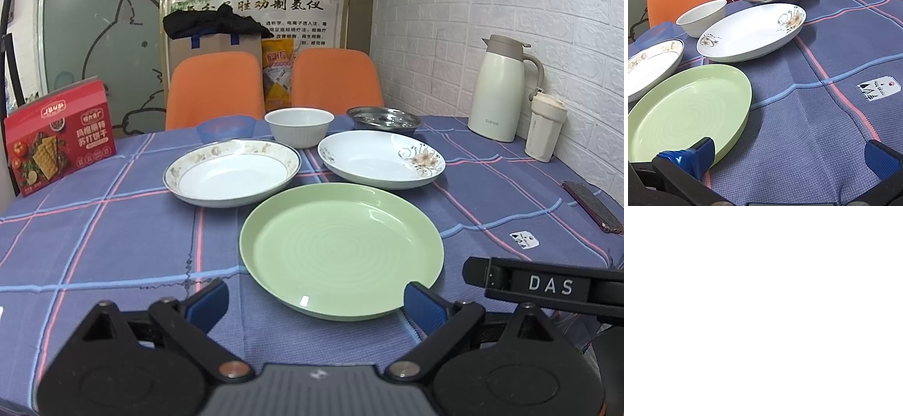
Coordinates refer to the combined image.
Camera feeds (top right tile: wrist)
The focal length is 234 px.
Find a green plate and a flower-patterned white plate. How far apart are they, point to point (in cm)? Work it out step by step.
Green plate: at (683, 111), depth ~ 26.1 cm
Flower-patterned white plate: at (752, 31), depth ~ 39.9 cm
Offset in the image plane ~ 13.9 cm
Depth offset = 39.9 - 26.1 = 13.8 cm
Distance = sqrt(offset in the image plane**2 + depth offset**2) = sqrt(13.9**2 + 13.8**2) = 19.6 cm
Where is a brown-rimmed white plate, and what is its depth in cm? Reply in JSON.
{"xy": [643, 70], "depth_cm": 37.3}
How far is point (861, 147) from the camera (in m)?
0.174
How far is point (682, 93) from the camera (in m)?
0.290
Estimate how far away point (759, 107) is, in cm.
24.2
